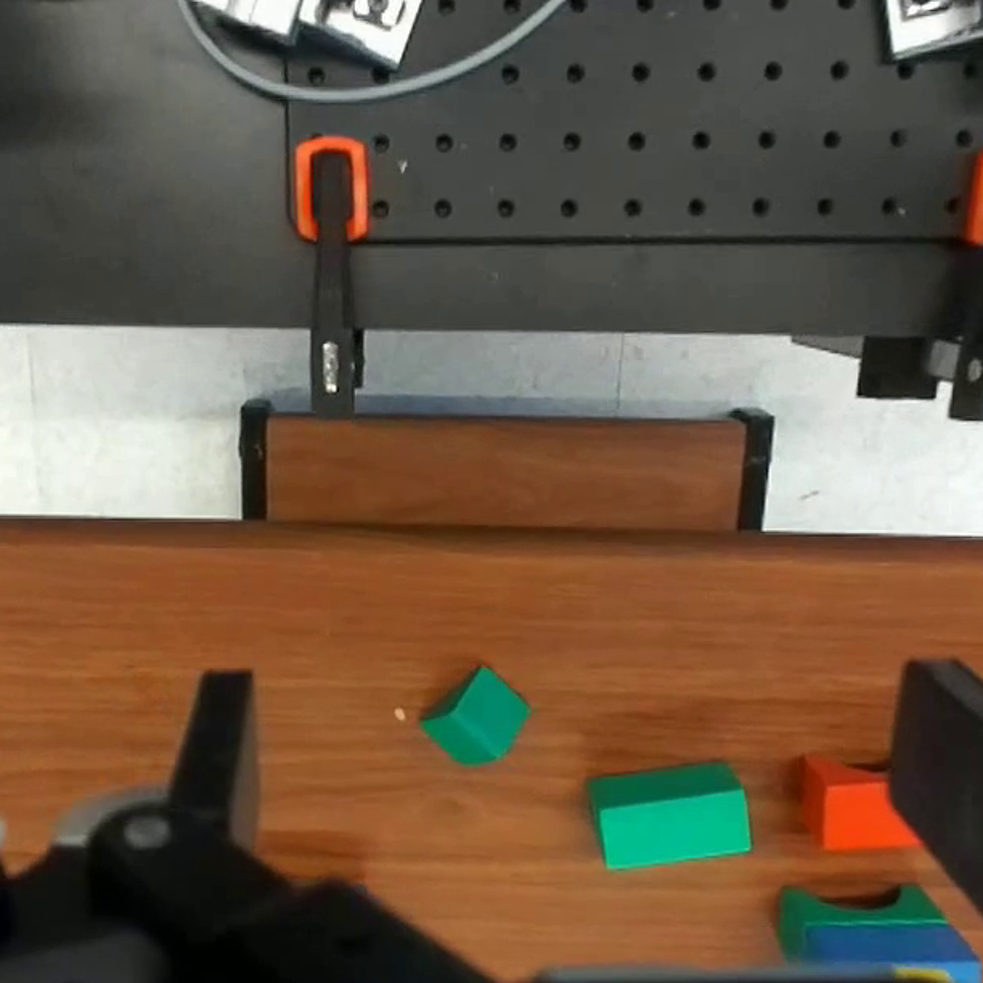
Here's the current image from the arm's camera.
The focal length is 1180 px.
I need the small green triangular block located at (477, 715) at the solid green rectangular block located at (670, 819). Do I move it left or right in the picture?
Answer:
Right
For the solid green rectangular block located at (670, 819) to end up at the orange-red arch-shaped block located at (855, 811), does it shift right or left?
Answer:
Right
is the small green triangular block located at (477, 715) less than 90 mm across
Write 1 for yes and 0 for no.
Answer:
1
